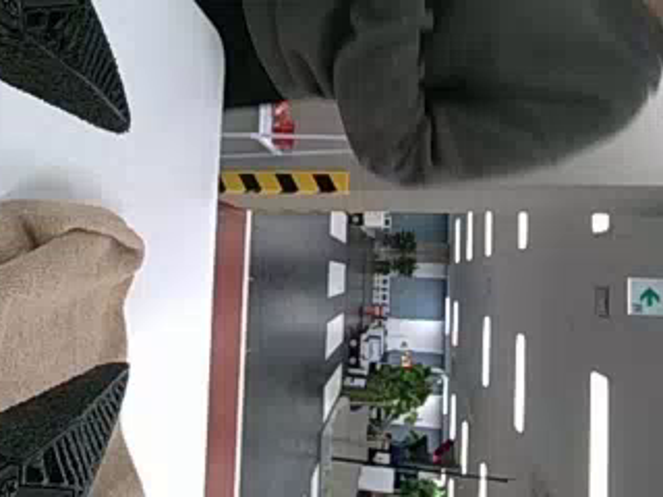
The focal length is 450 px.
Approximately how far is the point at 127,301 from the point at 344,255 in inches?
316.25

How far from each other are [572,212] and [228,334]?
7.257ft

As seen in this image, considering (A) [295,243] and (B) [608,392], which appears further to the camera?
(A) [295,243]

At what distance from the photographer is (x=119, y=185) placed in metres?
0.402

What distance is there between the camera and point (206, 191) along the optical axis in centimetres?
58.3

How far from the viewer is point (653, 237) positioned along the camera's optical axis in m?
3.077

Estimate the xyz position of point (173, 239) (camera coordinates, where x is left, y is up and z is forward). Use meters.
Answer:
(0.180, 0.011, 0.501)

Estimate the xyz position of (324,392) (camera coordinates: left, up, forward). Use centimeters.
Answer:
(11.7, -212.7, 662.8)

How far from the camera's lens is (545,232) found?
5435mm

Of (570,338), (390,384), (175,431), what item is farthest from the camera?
(390,384)

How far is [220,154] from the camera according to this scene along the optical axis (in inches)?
88.00

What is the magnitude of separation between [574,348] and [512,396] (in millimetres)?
2734

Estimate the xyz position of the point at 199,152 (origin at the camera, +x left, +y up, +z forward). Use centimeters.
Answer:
(16.7, 12.2, 55.9)

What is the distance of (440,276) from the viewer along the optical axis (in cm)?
1036.0

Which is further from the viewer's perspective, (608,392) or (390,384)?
(390,384)

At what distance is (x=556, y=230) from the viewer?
504.8cm

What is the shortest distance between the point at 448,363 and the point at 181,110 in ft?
34.195

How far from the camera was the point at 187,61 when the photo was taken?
52.0 centimetres

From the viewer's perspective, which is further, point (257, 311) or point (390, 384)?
point (390, 384)

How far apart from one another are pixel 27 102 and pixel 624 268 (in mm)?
3994

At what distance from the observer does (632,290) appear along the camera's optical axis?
2.811 meters

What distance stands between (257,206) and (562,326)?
3606mm

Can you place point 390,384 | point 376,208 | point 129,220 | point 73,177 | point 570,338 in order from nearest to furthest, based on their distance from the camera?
point 73,177 → point 129,220 → point 376,208 → point 570,338 → point 390,384
